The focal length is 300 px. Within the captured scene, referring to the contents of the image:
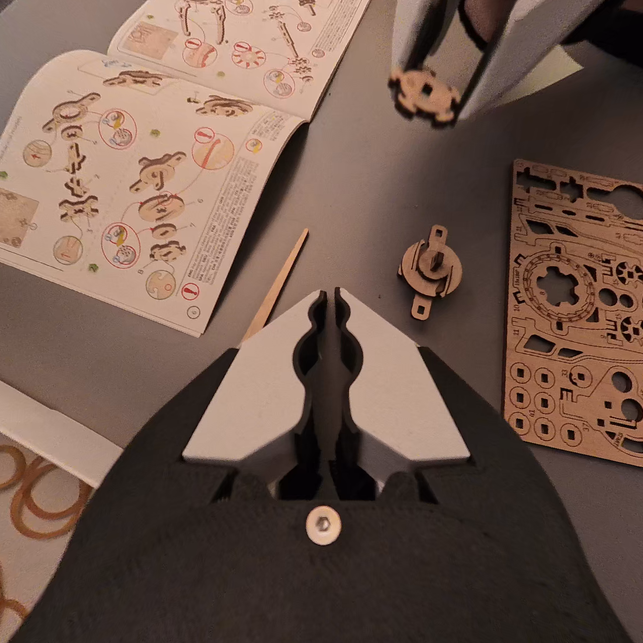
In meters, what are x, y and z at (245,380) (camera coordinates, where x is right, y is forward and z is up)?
(-0.021, 0.085, -0.016)

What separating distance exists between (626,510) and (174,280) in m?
0.238

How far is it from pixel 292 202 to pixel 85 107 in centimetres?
12.0

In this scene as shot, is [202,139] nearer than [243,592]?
No

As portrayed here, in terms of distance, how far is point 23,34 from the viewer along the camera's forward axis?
202 millimetres

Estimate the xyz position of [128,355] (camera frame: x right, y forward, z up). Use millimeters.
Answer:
(-92, 146, -16)

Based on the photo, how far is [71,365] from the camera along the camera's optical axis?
14.4 cm

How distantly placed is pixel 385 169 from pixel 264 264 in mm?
95

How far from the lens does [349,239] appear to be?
0.166m

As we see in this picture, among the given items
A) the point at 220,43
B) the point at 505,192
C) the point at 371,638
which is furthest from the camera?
the point at 220,43

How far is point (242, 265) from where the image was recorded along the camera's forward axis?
0.160 m

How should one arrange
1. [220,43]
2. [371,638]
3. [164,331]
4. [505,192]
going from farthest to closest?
[220,43] → [505,192] → [164,331] → [371,638]

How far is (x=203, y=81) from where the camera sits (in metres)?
0.191

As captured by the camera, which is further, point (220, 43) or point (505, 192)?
point (220, 43)

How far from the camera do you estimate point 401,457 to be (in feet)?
0.210

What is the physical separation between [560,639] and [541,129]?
0.832ft

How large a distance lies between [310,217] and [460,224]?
0.087 meters

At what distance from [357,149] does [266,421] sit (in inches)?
6.88

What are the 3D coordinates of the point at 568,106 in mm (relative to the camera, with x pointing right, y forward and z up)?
(170, 195, 147)

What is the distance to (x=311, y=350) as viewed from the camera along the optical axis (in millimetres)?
105

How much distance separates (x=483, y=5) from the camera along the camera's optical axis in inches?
5.59

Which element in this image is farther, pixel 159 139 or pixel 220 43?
pixel 220 43

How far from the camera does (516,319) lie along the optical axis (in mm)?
151
